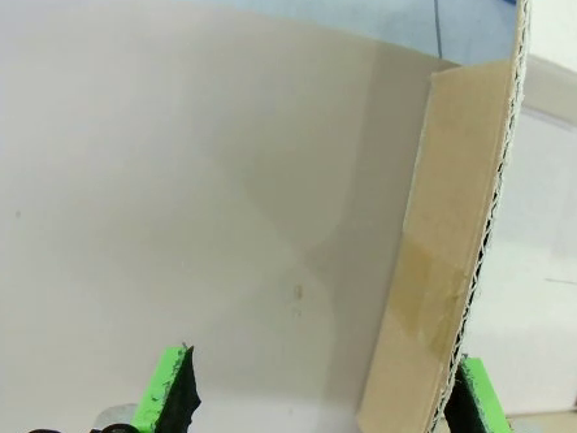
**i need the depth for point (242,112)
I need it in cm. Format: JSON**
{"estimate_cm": 28.7}

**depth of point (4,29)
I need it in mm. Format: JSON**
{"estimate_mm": 253}

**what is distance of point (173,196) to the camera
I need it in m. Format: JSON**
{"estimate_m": 0.289}

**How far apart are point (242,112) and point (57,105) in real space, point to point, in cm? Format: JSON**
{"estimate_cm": 11.8}

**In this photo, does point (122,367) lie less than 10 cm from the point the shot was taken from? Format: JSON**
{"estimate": false}

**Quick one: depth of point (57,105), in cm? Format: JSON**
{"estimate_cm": 26.8}

